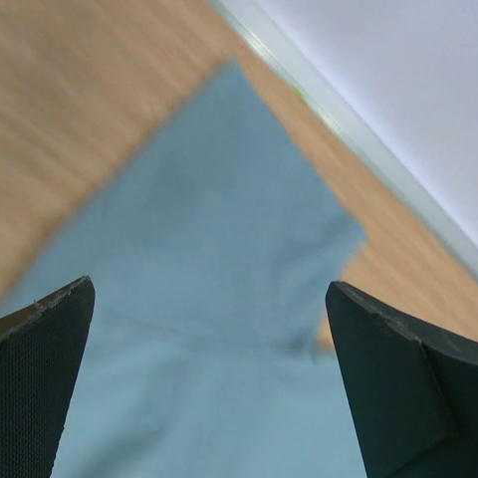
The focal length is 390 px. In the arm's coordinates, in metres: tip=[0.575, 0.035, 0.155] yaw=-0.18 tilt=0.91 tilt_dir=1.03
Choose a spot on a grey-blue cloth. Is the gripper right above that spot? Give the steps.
Grey-blue cloth: pixel (213, 246)
Spot straight below the gripper: (136, 259)
Offset right in the picture ≈ 0.057 m
Offset up in the picture ≈ 0.007 m
Picture right, in the arm's axes = (cos(yaw), sin(yaw)) = (cos(-0.18), sin(-0.18)) = (0.984, -0.179)
Picture up, in the arm's axes = (-sin(yaw), cos(yaw)) = (0.179, 0.984)
Move = offset right × picture right + offset up × picture up = 0.057 × (0.984, -0.179) + 0.007 × (0.179, 0.984) = (0.057, -0.003) m
New position = tip + move = (0.575, 0.035) + (0.057, -0.003) = (0.632, 0.032) m
Length of the move = √(0.057² + (-0.003)²) = 0.057 m
Lined up (within 0.02 m)? 0.057 ≥ 0.02, so no
